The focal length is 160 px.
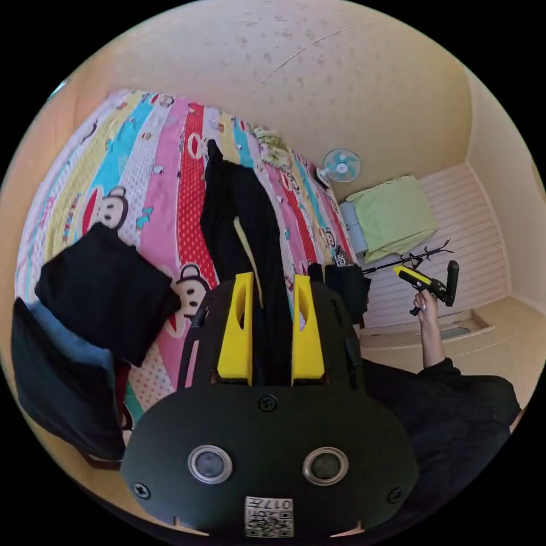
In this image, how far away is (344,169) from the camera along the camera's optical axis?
1.243 meters

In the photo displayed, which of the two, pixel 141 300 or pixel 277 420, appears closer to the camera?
pixel 277 420

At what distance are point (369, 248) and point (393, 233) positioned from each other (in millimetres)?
435

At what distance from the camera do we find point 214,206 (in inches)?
21.49

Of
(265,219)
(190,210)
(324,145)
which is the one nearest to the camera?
(190,210)

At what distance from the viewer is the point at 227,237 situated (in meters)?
0.559

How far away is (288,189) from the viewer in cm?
98.8

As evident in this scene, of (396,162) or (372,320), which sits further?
(372,320)

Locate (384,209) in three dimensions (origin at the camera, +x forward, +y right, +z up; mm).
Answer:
(1886, 1570, 1013)

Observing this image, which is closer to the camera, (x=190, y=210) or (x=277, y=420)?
(x=277, y=420)

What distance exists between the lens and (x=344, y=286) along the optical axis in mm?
763

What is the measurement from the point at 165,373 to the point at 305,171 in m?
1.695

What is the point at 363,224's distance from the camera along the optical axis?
2109mm

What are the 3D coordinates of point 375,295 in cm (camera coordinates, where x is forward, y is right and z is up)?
(251.7, 175.4, -29.0)

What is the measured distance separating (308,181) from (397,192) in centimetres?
157.8

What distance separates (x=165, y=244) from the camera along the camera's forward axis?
410mm

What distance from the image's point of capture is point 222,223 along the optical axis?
56.2 centimetres

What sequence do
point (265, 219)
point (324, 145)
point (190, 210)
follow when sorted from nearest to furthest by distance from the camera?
point (190, 210), point (265, 219), point (324, 145)

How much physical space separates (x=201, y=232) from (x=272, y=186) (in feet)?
1.951

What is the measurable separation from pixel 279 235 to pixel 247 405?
0.785 metres

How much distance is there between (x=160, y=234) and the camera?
40.0 centimetres

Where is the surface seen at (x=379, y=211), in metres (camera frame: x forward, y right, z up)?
(1.938, 1.504, 0.986)

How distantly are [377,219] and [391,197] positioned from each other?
0.425m
